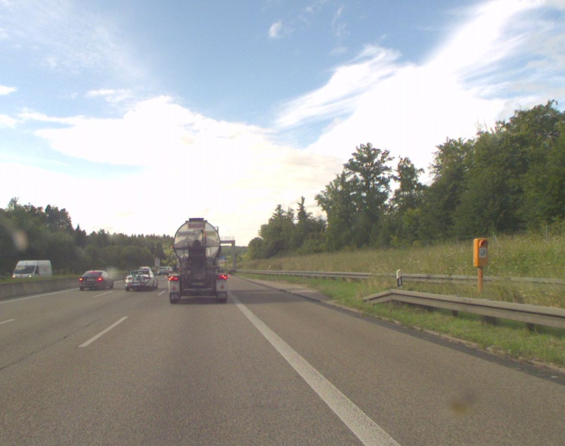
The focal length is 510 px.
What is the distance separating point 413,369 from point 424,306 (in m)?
6.84

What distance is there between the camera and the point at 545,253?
21181 millimetres

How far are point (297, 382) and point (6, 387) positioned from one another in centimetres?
379

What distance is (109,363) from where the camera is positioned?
759 cm

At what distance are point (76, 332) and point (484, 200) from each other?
2459 inches

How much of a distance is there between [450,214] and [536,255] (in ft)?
192

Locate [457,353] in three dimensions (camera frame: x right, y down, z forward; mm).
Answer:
(2795, 2162, 8877)

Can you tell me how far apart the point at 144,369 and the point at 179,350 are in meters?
1.79

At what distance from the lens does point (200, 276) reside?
20.1 meters

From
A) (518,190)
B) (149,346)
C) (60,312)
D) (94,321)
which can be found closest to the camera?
(149,346)

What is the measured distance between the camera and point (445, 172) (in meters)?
81.1

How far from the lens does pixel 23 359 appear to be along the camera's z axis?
7.91 meters

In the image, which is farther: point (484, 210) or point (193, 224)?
point (484, 210)

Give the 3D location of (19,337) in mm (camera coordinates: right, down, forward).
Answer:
(-5954, 2540, 10420)

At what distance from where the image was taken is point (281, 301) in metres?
21.3

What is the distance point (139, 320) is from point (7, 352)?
18.1 feet

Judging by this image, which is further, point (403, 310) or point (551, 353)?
point (403, 310)

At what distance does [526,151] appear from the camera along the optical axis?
68297 millimetres

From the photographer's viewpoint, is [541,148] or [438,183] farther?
[438,183]

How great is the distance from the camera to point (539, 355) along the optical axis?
27.0ft

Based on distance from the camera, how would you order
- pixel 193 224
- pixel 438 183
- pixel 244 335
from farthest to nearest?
1. pixel 438 183
2. pixel 193 224
3. pixel 244 335

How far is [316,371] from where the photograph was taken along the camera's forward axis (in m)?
7.29

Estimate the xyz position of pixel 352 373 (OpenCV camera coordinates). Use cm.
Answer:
(90, 206, 708)
